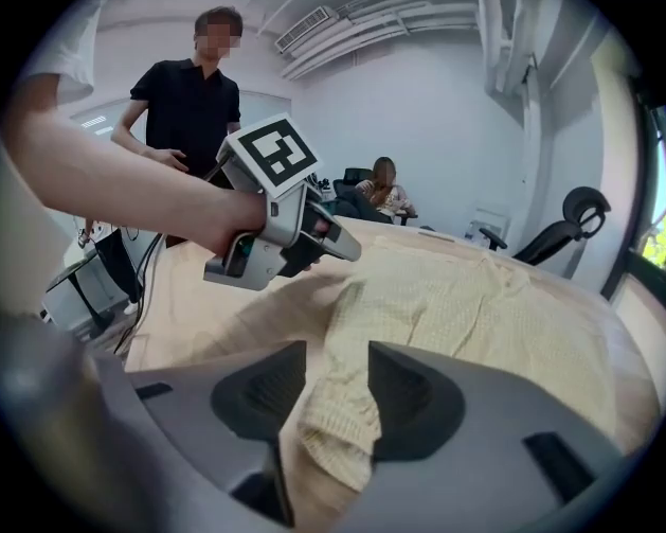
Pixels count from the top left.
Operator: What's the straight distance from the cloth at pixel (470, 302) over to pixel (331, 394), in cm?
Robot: 22.0 cm
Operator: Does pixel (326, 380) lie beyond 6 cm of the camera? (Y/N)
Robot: Y
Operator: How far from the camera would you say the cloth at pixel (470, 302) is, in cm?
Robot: 18.7 cm
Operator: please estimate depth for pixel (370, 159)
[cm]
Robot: 169.3 cm
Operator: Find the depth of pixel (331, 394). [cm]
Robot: 11.2 cm
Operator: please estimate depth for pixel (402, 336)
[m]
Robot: 0.158 m
